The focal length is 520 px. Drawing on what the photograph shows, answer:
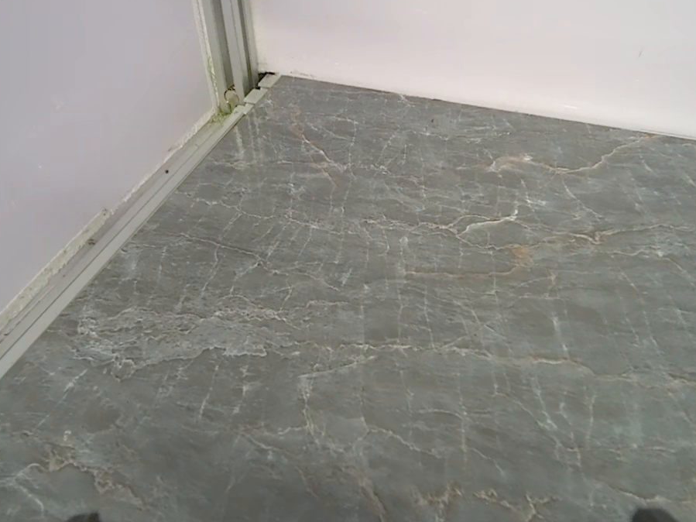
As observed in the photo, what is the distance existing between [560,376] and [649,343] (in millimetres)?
51

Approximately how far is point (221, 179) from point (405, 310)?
16.0 centimetres

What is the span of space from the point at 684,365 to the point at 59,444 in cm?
28.0

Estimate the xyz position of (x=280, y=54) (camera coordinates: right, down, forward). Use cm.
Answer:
(-6.1, -17.7, 47.6)

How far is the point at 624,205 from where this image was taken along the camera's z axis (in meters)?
0.325

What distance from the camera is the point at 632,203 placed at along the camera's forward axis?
326 millimetres

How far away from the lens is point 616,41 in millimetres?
385

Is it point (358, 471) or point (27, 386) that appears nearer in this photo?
point (358, 471)

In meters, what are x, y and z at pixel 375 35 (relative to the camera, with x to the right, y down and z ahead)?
(0.024, -0.179, 0.439)

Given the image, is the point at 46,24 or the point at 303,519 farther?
the point at 46,24

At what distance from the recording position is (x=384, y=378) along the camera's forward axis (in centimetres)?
24.1

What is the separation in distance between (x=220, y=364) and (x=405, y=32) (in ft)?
1.009

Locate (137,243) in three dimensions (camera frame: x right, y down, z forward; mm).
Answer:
(-123, -10, 308)

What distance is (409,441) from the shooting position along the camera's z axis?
0.719 ft

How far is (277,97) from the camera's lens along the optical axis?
16.82 inches

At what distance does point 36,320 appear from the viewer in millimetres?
268

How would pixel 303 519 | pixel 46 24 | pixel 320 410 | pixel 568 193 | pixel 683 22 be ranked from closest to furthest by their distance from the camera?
pixel 303 519, pixel 320 410, pixel 46 24, pixel 568 193, pixel 683 22

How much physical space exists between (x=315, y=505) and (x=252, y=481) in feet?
0.089

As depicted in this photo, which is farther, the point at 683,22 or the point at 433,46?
the point at 433,46

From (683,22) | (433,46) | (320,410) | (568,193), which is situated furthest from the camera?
(433,46)

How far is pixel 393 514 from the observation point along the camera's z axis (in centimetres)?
19.9

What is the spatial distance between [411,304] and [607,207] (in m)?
0.149

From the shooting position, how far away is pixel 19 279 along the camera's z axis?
1.042 feet
